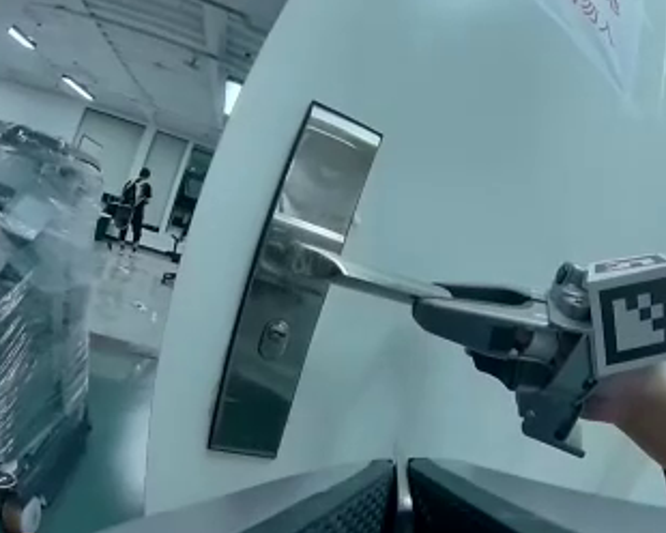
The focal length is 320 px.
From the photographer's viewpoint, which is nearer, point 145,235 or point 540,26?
point 540,26

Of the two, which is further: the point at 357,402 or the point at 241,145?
the point at 357,402

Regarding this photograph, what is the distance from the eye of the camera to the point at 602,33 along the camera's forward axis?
0.343m

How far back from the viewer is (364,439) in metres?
0.333

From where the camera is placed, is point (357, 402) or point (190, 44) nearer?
point (357, 402)

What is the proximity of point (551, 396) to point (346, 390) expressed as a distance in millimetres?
198

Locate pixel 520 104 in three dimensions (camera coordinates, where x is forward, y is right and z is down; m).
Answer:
(0.327, 0.212, -0.200)

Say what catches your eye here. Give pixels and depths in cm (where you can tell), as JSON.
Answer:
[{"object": "key", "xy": [400, 521]}, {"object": "white door", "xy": [527, 123], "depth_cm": 33.2}, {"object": "metal lock plate", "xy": [286, 293], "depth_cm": 29.0}]

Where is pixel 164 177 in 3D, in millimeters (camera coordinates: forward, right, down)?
(4423, -2360, -1257)

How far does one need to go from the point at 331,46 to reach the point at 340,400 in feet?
1.140

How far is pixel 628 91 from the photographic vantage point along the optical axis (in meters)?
0.366

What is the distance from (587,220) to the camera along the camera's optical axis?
1.216ft

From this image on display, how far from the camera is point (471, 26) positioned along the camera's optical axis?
303mm

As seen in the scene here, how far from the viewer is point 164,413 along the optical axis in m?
0.283

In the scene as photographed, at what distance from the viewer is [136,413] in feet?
5.632

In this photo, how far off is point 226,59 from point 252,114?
3.236m

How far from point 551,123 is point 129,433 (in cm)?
217.5

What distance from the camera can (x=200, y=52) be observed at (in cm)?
281.9
